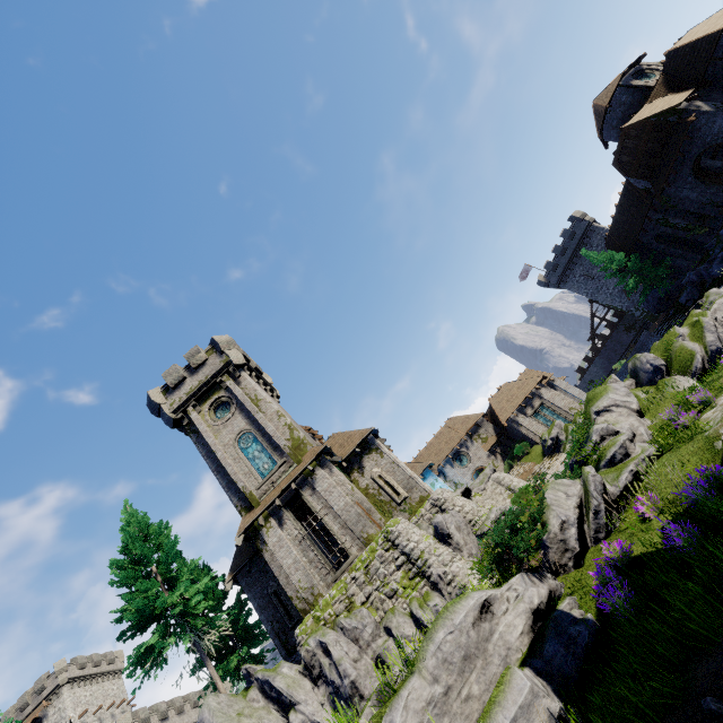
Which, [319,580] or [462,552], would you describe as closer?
[462,552]

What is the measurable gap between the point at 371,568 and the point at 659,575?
1280 cm

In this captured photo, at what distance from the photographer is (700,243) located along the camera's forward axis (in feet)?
106

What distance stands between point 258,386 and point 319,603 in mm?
14593

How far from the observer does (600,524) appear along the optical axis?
32.3 ft

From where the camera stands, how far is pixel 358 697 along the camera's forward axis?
12805 millimetres

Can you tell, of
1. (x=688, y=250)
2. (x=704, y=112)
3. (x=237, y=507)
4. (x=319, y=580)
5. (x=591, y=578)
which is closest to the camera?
(x=591, y=578)

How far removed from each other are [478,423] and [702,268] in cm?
2346

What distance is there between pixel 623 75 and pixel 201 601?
48952mm

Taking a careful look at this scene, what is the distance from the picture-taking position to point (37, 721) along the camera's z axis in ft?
162

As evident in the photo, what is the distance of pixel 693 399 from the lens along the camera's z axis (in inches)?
504

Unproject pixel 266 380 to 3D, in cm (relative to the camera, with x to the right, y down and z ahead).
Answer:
(-832, 163, 3152)

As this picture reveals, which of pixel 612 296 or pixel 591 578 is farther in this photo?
pixel 612 296

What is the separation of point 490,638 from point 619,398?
1383 cm

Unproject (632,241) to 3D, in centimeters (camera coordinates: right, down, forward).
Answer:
(2718, -1209, 3631)

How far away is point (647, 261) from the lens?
3472 cm

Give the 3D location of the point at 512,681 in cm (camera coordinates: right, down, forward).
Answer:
(263, 558, 629)

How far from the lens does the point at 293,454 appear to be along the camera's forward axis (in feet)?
73.2

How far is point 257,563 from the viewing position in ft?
74.2

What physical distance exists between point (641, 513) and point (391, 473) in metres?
15.1

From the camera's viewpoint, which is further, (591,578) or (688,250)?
(688,250)

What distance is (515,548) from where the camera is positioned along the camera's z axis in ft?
29.3

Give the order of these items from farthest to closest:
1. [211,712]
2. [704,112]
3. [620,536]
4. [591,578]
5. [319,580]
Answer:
[704,112] > [319,580] > [211,712] > [620,536] > [591,578]
